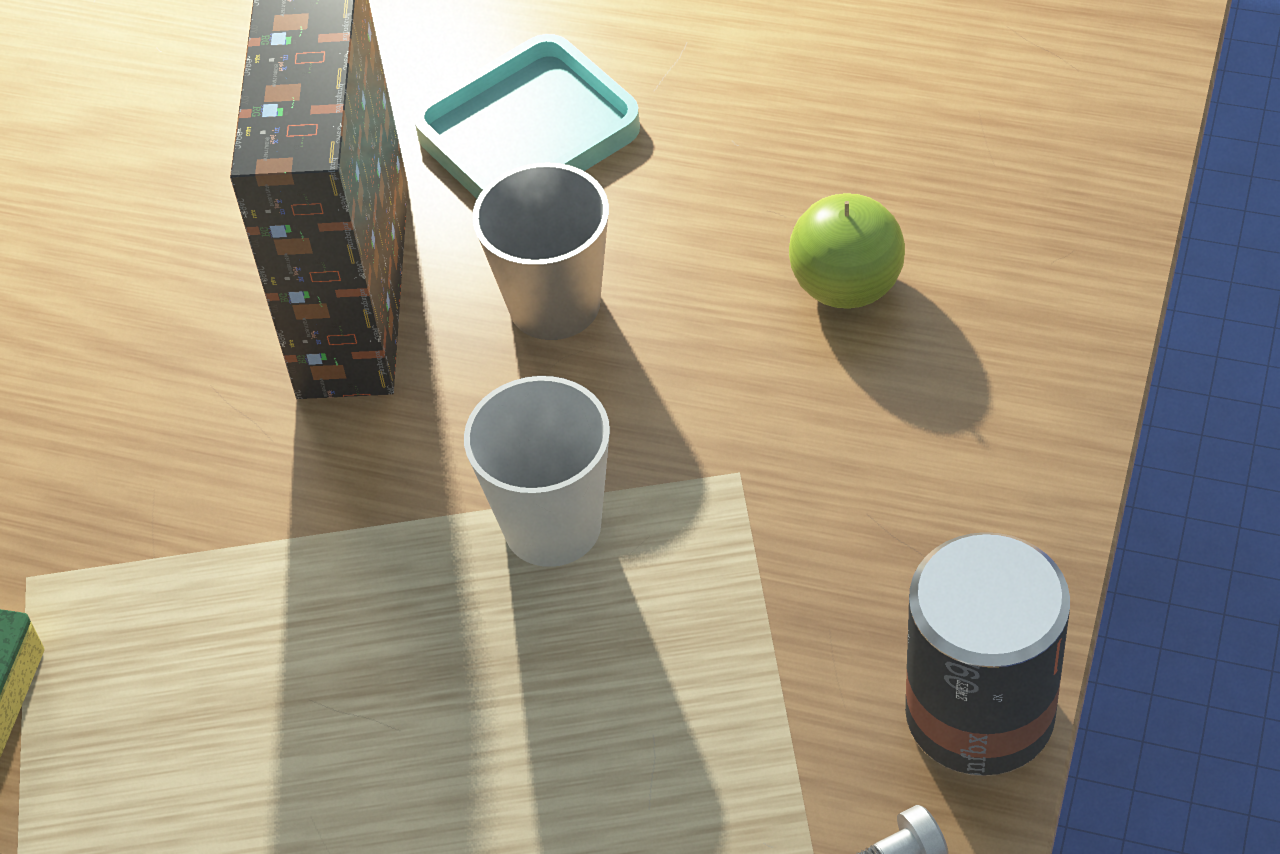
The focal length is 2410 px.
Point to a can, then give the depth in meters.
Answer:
(985, 652), 1.097 meters

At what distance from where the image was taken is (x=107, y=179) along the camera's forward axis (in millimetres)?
1471

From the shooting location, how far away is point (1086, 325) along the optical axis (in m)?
1.349

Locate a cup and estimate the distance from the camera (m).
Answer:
(538, 453), 1.283 m

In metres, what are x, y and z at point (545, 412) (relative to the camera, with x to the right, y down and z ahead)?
(-0.049, -0.008, 1.262)

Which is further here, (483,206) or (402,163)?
(402,163)

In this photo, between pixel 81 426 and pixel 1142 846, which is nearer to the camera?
pixel 81 426

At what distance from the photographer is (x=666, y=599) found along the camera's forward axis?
1.258 metres

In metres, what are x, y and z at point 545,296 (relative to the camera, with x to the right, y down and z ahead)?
(-0.052, -0.072, 1.329)

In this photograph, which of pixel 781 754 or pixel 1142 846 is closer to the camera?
pixel 781 754

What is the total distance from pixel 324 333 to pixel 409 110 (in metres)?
0.232

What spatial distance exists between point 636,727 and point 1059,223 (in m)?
0.407

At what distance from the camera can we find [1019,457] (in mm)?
1297

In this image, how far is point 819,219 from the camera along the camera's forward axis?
4.377 ft

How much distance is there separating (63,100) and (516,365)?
14.66 inches

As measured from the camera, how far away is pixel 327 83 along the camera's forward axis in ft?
4.089

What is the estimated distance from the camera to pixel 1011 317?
1356 mm

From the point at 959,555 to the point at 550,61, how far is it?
1.682 feet

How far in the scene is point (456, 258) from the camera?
141.2 cm
